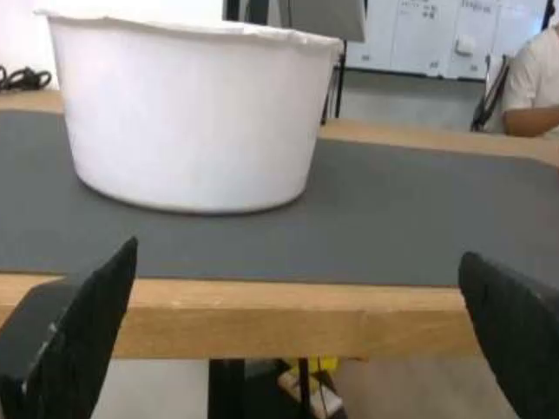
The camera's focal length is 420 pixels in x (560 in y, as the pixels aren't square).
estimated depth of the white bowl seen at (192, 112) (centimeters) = 27
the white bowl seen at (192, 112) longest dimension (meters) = 0.19
